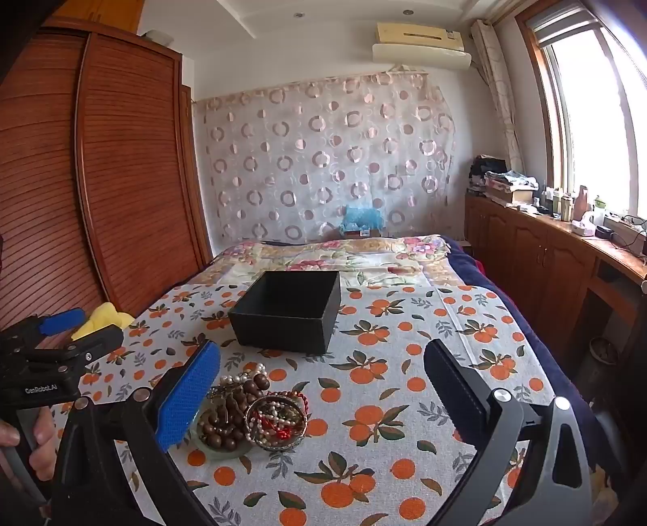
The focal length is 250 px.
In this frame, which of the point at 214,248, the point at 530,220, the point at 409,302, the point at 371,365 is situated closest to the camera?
the point at 371,365

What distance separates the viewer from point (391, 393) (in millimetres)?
235

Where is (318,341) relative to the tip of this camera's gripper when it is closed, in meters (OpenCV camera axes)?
(-0.005, 0.046, 0.163)

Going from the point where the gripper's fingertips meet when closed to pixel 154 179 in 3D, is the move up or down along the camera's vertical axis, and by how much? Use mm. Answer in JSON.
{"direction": "up", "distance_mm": 504}

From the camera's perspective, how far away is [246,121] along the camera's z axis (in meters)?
1.881

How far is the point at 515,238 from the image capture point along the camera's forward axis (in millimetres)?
1247

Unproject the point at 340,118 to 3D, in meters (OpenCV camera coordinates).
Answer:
(0.152, -1.302, 1.820)

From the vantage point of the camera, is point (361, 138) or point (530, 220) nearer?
point (530, 220)

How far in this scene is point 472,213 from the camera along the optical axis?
6.094 ft

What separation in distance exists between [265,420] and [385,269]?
105.2 centimetres

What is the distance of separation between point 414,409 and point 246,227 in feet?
7.583

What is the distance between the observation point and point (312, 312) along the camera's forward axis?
37.0 cm

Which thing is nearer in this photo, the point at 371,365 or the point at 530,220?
the point at 371,365

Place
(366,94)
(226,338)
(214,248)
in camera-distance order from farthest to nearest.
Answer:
(214,248) → (366,94) → (226,338)

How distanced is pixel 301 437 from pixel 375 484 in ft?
0.260

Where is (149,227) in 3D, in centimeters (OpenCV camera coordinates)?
(-83.1, -21.7, 97.6)

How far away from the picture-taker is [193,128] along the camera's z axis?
1913mm

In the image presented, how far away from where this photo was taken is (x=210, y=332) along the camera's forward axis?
362 millimetres

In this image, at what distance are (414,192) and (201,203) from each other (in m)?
1.994

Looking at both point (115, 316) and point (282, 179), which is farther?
point (282, 179)

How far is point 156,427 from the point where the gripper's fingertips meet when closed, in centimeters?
9.3

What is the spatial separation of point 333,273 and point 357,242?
1154 millimetres

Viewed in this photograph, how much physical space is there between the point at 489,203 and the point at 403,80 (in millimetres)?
1265

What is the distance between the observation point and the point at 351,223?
2.130 metres

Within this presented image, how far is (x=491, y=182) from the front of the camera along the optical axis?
142.7cm

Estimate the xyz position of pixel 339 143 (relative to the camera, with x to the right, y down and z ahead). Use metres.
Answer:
(0.149, -1.094, 1.916)

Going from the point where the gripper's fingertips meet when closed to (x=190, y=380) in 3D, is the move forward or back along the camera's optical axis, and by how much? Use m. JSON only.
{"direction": "back", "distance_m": 0.050}
